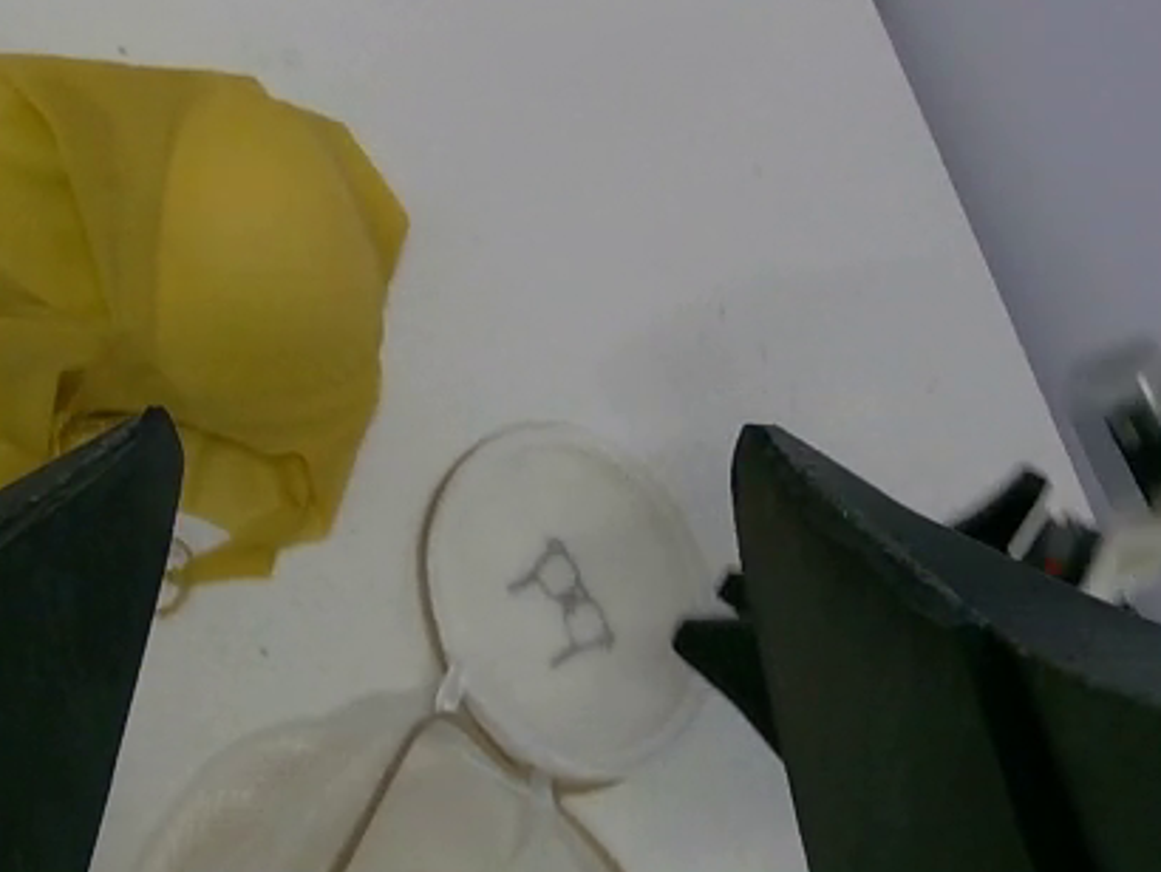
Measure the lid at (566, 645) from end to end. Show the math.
Real size ~ 16.0 cm
Endpoints: (566, 426), (566, 777)
Size in the image = 777 - 426 = 351 px
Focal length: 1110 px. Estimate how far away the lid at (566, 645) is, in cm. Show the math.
Depth = focal length * real size / size in the image = 1110 * 16.0 / 351 = 50.6 cm
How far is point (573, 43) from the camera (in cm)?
66.5
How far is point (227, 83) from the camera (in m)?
0.46
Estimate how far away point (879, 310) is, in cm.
72.2
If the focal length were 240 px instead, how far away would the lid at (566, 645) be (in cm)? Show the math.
Depth = focal length * real size / size in the image = 240 * 16.0 / 351 = 10.9 cm
